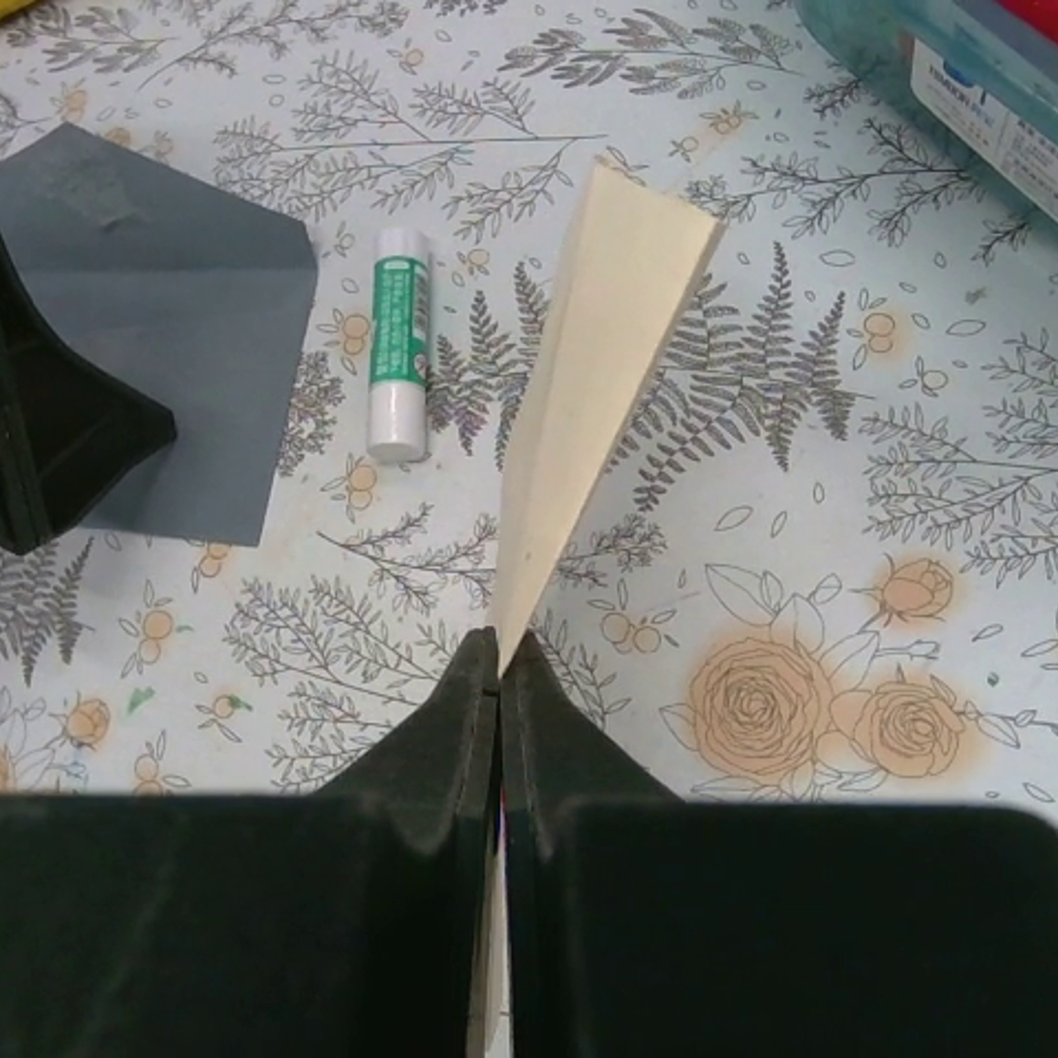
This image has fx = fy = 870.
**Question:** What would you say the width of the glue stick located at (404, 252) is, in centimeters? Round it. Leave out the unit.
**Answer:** 2

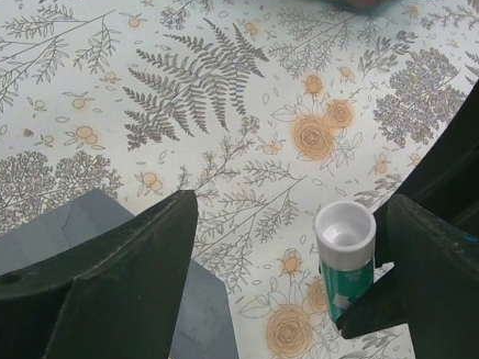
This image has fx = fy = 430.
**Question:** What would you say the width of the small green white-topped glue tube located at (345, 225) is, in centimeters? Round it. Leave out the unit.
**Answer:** 2

